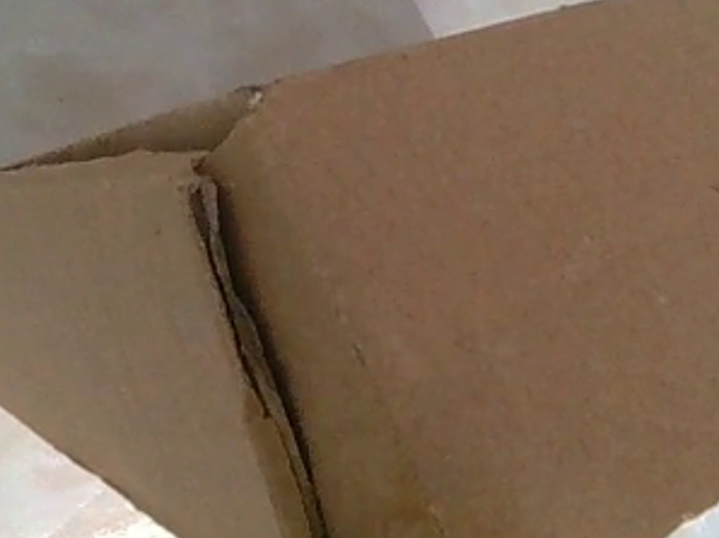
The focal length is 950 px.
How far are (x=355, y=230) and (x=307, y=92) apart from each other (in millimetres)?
13

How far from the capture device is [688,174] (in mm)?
96

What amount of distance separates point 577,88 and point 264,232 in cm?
3.7

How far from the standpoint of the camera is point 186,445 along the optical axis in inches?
4.51

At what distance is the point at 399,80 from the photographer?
0.291ft

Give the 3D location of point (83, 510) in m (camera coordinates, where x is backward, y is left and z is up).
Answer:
(-0.232, 0.068, -0.059)

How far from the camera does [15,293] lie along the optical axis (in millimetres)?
154

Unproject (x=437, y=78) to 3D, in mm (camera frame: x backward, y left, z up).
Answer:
(-91, -7, 18)

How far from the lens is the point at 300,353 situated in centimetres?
8.6

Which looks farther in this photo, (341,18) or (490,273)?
(341,18)

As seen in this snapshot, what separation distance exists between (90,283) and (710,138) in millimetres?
75

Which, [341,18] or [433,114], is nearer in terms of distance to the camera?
[433,114]

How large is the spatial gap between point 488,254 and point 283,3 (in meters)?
0.188

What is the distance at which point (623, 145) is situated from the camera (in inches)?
3.75

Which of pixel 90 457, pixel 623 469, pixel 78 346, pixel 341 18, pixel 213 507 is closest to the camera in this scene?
pixel 623 469

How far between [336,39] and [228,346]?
189mm

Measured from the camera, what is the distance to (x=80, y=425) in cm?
15.5

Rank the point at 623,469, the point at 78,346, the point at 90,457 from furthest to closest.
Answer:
1. the point at 90,457
2. the point at 78,346
3. the point at 623,469

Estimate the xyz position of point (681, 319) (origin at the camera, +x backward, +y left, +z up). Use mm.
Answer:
(-88, -30, -5)

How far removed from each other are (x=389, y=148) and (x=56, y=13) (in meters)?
0.163

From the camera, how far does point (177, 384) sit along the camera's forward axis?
10.8cm

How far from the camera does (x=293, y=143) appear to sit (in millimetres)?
82
